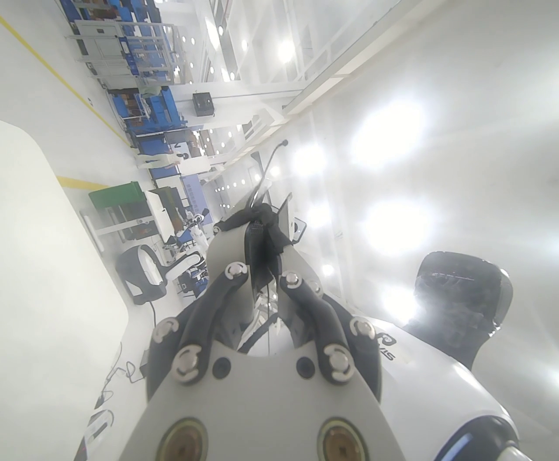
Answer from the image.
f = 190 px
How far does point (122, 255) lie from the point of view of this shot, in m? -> 2.285
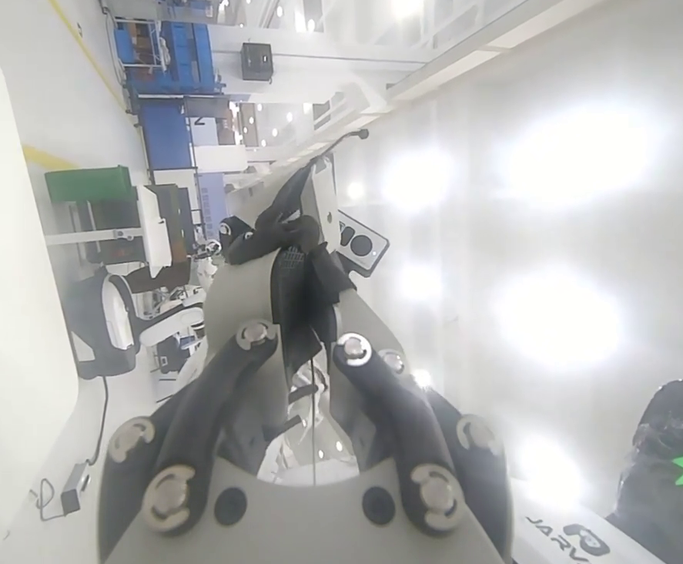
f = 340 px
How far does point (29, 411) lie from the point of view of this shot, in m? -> 0.445
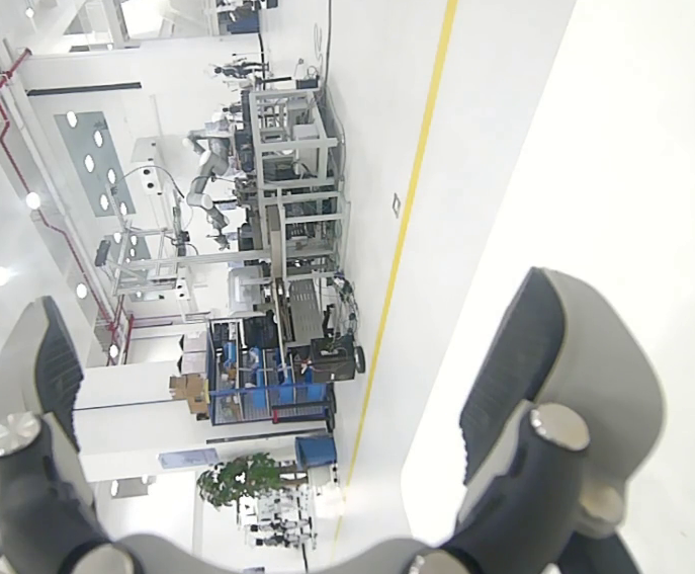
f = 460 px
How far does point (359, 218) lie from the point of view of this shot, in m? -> 3.828
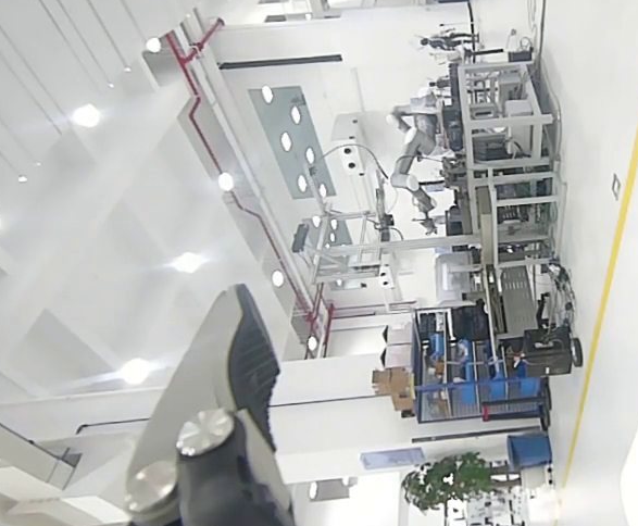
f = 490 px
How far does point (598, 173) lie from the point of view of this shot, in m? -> 2.715
